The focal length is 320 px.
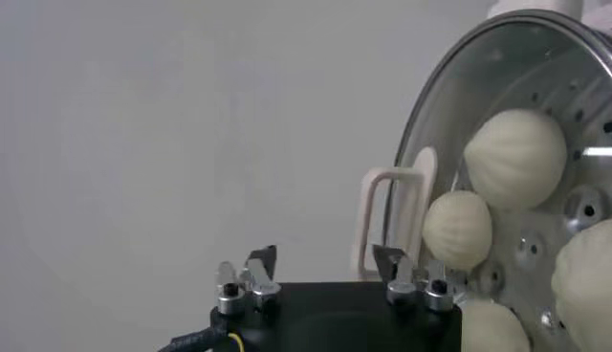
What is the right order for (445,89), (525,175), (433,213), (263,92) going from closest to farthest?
1. (525,175)
2. (445,89)
3. (433,213)
4. (263,92)

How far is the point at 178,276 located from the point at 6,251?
320 millimetres

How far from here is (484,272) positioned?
0.942 ft

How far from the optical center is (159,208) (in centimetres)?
56.6

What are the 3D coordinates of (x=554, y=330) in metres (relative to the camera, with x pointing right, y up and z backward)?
(0.167, -0.103, -0.212)

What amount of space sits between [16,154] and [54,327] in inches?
12.80

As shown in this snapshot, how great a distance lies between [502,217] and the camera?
0.272 m

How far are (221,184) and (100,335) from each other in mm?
364

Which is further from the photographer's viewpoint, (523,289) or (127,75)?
(127,75)

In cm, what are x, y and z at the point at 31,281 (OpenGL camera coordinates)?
(-51.4, -18.9, -57.5)

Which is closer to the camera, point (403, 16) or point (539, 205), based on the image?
point (539, 205)

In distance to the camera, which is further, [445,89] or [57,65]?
[57,65]

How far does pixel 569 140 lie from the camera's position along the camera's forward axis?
22.1 centimetres

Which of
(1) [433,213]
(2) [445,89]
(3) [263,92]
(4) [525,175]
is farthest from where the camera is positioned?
(3) [263,92]

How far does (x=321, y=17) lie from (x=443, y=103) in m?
0.347

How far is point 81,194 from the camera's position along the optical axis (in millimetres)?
566

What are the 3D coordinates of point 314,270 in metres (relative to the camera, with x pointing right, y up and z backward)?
(0.009, -0.166, -0.572)

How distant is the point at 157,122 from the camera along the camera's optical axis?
1.829 feet

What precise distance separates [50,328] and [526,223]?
0.773m

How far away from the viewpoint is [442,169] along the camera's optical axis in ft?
1.101

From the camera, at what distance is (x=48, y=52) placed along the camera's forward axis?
553 mm

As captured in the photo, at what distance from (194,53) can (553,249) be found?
0.569 metres

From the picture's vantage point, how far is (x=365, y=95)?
55.9 cm
